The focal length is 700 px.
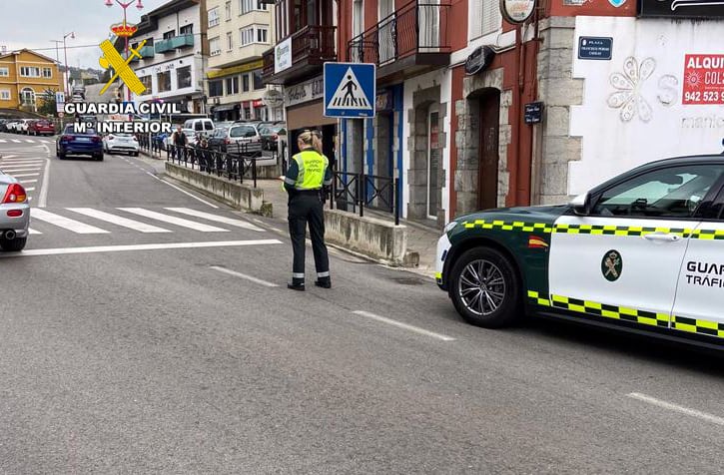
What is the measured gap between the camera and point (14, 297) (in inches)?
289

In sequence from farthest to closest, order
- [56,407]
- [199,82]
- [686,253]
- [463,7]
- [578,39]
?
1. [199,82]
2. [463,7]
3. [578,39]
4. [686,253]
5. [56,407]

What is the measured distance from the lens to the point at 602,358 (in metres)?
5.79

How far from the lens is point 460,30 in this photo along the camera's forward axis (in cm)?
1412

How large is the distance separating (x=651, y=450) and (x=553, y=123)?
7.78 meters

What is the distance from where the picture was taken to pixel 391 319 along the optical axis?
22.9 feet

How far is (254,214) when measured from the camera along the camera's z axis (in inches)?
677

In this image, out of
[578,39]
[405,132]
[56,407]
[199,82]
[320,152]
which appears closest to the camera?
[56,407]

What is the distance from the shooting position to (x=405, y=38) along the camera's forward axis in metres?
15.9

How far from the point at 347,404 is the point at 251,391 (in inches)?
26.4

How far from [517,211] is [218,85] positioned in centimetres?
5983

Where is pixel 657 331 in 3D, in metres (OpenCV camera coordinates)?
(2.28, 0.73, 5.43)

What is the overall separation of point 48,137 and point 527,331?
67.7 metres

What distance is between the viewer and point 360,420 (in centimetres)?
421

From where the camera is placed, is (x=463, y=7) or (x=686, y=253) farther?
(x=463, y=7)

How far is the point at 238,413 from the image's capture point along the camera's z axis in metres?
4.27

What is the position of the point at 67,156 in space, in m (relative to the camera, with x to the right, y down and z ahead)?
(-14.49, -4.00, 34.62)

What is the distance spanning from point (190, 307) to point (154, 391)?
2.50 metres

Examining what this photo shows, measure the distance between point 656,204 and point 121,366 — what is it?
430 cm

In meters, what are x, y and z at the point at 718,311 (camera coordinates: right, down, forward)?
(2.56, 0.54, 5.06)

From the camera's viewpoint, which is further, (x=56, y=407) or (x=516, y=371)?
(x=516, y=371)

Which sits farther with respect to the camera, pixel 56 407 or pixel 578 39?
pixel 578 39

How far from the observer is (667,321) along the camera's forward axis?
210 inches
